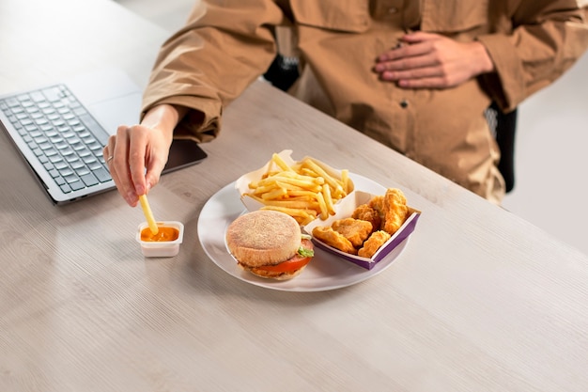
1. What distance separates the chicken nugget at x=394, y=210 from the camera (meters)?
Around 1.48 meters
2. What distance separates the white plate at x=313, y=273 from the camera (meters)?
Around 1.45 meters
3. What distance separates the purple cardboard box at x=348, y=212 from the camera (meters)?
Around 1.53 meters
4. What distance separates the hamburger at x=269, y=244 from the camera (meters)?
Around 1.41 meters
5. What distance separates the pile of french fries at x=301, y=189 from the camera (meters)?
Around 1.52 meters
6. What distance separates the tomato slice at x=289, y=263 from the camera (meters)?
Around 1.42 meters
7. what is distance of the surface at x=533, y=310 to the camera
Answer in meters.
Around 1.42 meters
